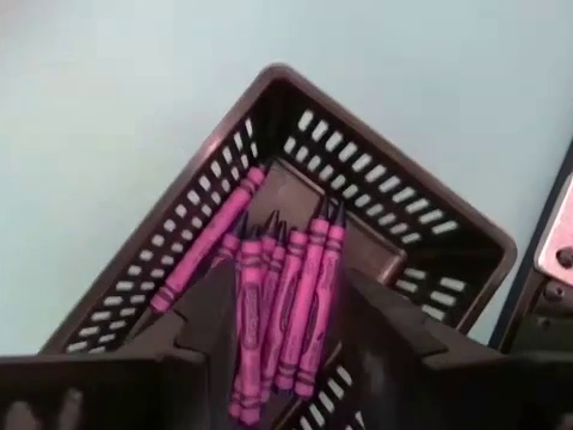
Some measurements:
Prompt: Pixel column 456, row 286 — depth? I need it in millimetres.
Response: 154 mm

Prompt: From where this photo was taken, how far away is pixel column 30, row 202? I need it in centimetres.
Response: 17.0 cm

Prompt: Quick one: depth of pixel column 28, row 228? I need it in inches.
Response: 6.6 in

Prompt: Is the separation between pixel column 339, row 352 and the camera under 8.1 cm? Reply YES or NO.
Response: NO

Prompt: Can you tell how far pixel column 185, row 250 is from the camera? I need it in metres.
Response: 0.168 m

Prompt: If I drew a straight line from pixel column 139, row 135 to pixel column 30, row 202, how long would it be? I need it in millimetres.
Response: 59 mm

